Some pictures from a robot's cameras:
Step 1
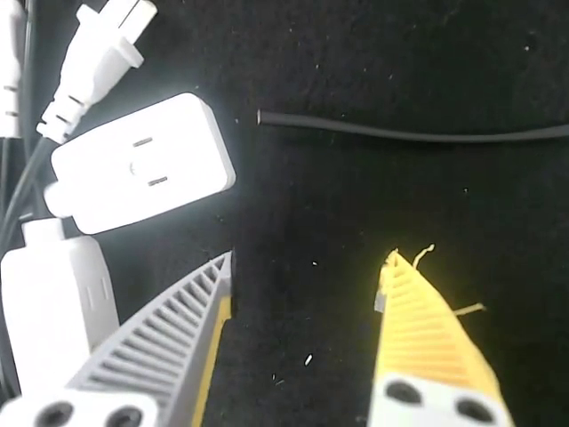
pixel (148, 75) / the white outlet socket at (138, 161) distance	37 millimetres.
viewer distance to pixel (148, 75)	139 millimetres.
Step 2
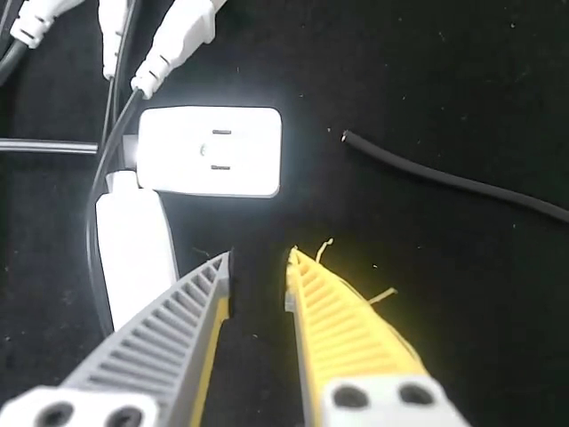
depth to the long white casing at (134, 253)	128 millimetres.
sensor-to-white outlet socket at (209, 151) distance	139 millimetres.
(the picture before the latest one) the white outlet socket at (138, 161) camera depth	120 millimetres.
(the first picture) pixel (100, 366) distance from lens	82 millimetres.
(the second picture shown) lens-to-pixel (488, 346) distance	161 millimetres.
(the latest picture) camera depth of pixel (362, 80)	164 millimetres.
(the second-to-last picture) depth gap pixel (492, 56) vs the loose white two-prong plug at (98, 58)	22 millimetres.
